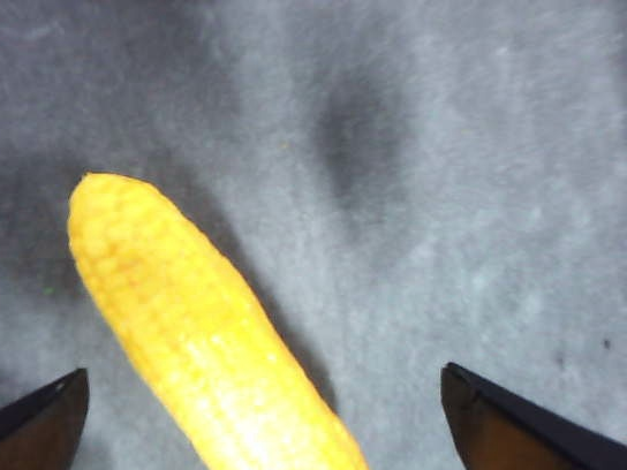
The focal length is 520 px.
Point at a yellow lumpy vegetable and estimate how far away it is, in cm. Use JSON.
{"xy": [195, 333], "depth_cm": 13.9}
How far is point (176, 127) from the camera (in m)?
0.17
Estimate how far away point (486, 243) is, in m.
0.20
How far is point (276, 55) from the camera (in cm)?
17.1
